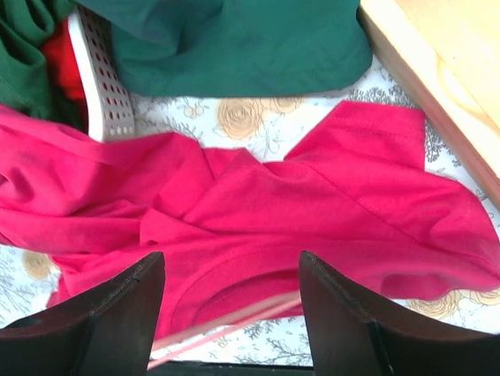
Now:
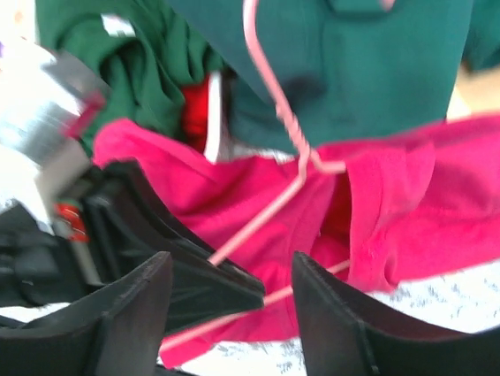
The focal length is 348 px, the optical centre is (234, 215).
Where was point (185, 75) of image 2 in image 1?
[33, 28]
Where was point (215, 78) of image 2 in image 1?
[74, 23]
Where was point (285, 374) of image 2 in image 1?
[255, 339]
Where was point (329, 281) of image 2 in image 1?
on the gripper
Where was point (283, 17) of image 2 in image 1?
out of view
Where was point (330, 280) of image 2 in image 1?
on the gripper
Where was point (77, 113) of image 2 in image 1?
moved
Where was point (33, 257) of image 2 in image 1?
out of view
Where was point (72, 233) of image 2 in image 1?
out of view
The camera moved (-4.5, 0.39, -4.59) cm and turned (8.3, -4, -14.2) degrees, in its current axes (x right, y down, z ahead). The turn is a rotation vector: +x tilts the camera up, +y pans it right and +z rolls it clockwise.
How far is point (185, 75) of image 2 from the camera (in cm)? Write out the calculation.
Match in image 1: (33, 28)
Lens distortion: small
Corrected for the turn = (33, 28) rotated by (-8.3, 4, 14.2) degrees = (117, 57)
Shift in x = 117 - 185 = -68 px
Pixels from centre = 117 - 234 = -117 px
Depth = (focal length × move right - pixels from centre × move ahead) / shift = (348 × (-4.5) - (-117) × (-4.59)) / (-68) = (-1566 - 537.03) / (-68) = -2103.03 / (-68) = 30.9 cm
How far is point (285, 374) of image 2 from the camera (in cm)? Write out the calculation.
Match in image 1: (255, 339)
Lens distortion: small
Corrected for the turn = (255, 339) rotated by (-8.3, 4, 14.2) degrees = (242, 404)
Shift in x = 242 - 285 = -43 px
Pixels from centre = 242 - 234 = 8 px
Depth = (focal length × move right - pixels from centre × move ahead) / shift = (348 × (-4.5) - 8 × (-4.59)) / (-43) = (-1566 - (-36.72)) / (-43) = -1529.28 / (-43) = 35.6 cm
